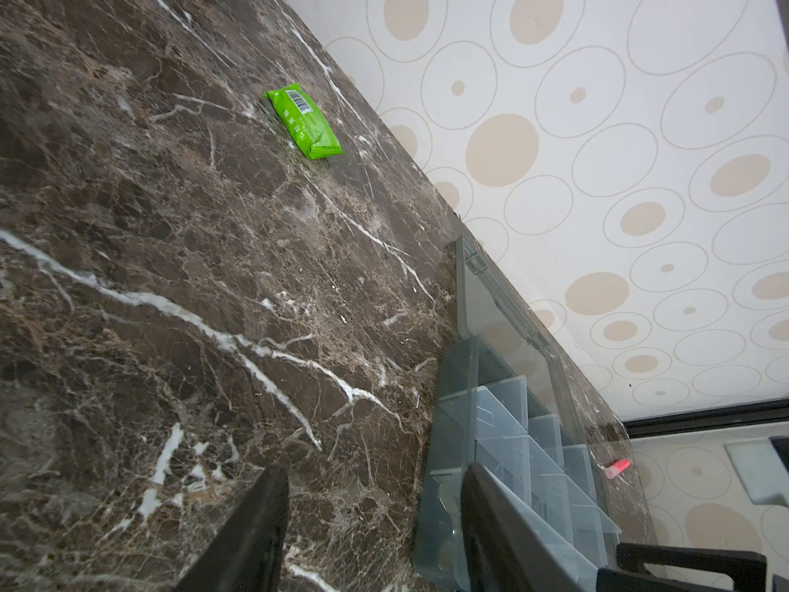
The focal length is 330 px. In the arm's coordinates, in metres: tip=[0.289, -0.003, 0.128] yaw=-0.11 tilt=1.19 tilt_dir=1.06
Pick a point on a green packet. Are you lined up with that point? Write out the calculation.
Green packet: at (303, 123)
Spot straight below the gripper: (203, 503)
Gap right in the image ≈ 0.011 m
Gap up in the image ≈ 0.291 m
Image right, in the arm's axes = (cos(yaw), sin(yaw)) = (cos(-0.11), sin(-0.11)) = (0.994, -0.110)
Image up, in the arm's axes = (-sin(yaw), cos(yaw)) = (0.110, 0.994)
Move = gap right · image right + gap up · image up = 0.011 · (0.994, -0.110) + 0.291 · (0.110, 0.994) = (0.043, 0.288) m
Goal = tip + move = (0.289, -0.003) + (0.043, 0.288) = (0.332, 0.285) m
Distance to move = √(0.043² + 0.288²) = 0.291 m
Lined up (within 0.02 m)? 0.291 ≥ 0.02, so no
